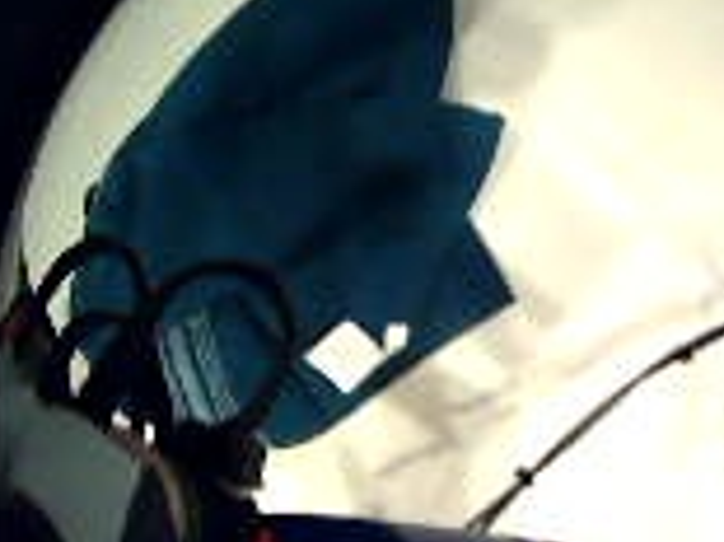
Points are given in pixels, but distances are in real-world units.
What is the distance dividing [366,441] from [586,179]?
0.218 m

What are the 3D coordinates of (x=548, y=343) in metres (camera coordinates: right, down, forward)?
(0.108, 0.042, 0.204)

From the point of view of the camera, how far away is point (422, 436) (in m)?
0.241

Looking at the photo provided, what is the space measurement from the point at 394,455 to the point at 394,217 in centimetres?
15.7

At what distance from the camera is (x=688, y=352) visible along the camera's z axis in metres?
0.159

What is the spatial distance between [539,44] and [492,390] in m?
0.211

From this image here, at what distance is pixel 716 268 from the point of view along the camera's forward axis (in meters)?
0.159

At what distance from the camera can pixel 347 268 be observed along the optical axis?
0.230 m

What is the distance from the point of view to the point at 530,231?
0.200m

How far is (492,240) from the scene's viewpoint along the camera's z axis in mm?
207

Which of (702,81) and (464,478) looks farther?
(464,478)

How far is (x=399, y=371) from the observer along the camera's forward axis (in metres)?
0.235

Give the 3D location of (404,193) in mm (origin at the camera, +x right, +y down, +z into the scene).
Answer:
(20, -41, 213)

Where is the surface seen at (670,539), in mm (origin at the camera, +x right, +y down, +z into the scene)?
(228, 224, 183)

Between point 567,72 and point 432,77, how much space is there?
74 mm

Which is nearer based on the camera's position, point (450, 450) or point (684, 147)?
point (684, 147)

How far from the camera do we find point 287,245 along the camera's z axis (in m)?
0.236

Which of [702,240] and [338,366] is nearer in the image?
[702,240]

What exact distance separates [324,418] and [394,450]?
54 millimetres

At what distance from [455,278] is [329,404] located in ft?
0.391

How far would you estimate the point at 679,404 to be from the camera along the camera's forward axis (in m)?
0.176
